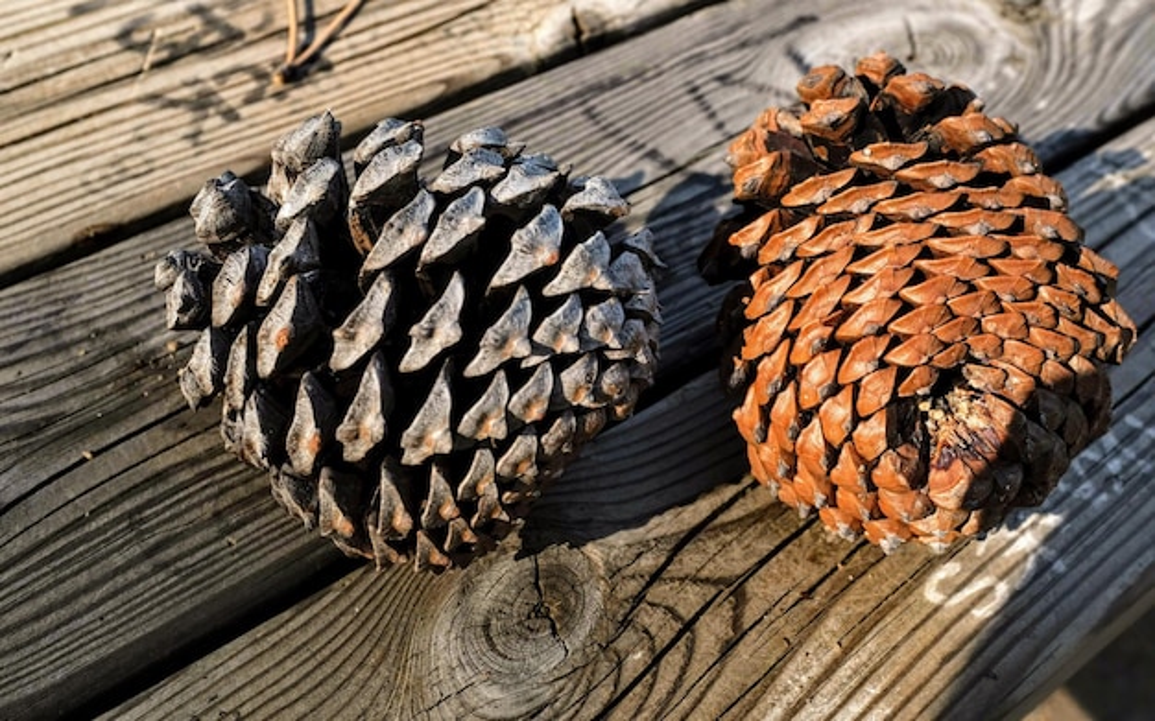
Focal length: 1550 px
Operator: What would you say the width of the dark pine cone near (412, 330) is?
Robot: That'd be about 11.5 cm.
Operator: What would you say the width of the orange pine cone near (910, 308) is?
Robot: That'd be about 9.6 cm.
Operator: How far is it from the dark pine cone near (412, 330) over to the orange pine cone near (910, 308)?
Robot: Roughly 11.9 cm.
